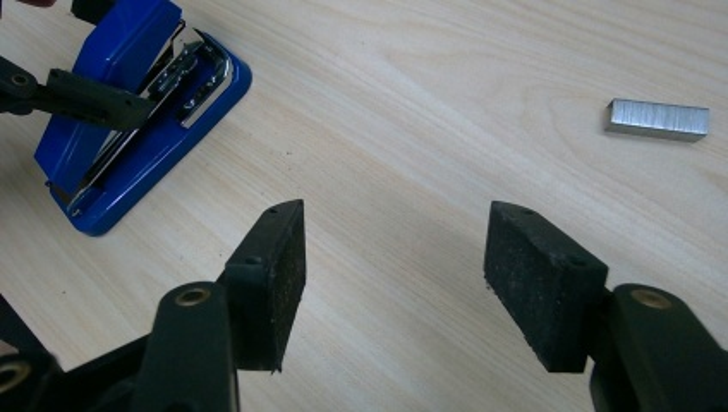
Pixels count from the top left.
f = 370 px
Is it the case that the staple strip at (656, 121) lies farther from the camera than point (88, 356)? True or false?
False.
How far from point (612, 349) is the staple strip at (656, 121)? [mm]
I get 142 mm.
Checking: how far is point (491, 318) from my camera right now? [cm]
Depth: 16.1 cm.
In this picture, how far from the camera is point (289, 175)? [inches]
It's about 7.8 in away.
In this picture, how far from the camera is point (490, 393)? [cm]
15.5 cm from the camera.
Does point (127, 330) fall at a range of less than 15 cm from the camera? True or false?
False.
